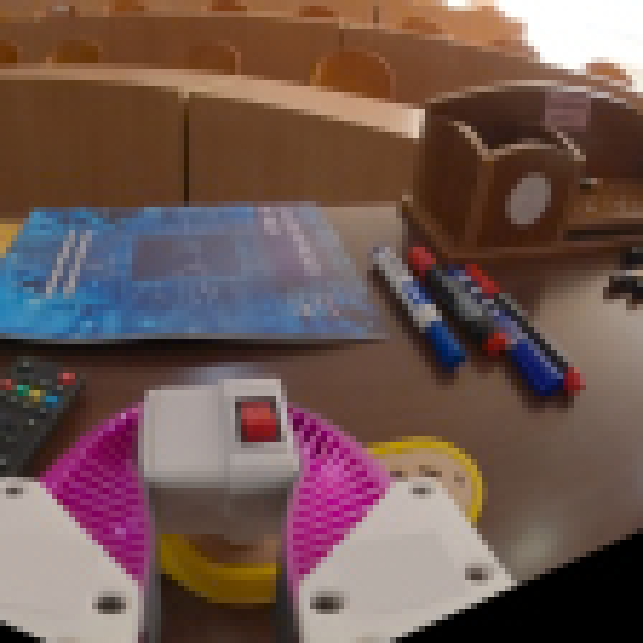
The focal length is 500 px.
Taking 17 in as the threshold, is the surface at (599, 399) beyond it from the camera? no
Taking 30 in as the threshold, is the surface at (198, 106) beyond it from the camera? yes
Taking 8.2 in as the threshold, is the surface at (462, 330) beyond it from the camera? yes
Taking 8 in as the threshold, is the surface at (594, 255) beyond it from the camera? yes
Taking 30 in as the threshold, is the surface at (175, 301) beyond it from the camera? no
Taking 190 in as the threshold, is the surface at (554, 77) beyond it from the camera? no
